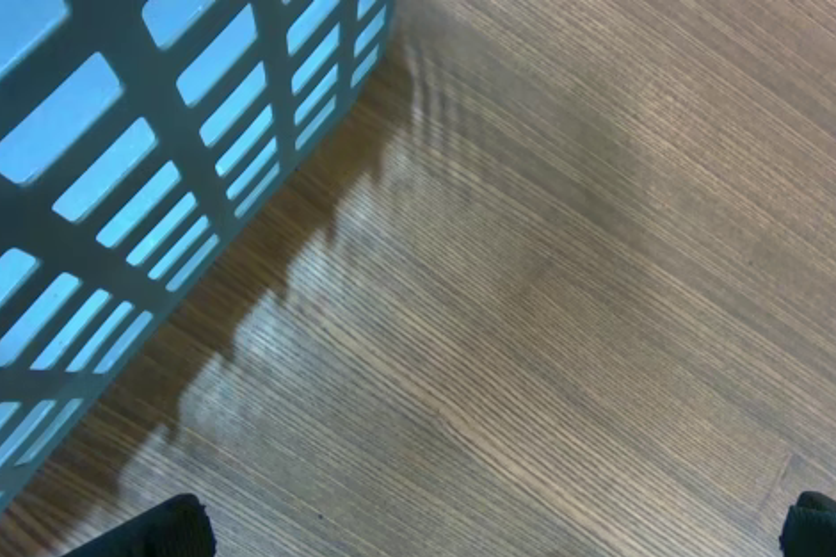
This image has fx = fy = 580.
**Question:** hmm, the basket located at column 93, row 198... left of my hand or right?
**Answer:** That's left.

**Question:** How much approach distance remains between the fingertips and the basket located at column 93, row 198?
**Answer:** Around 55 millimetres forward.

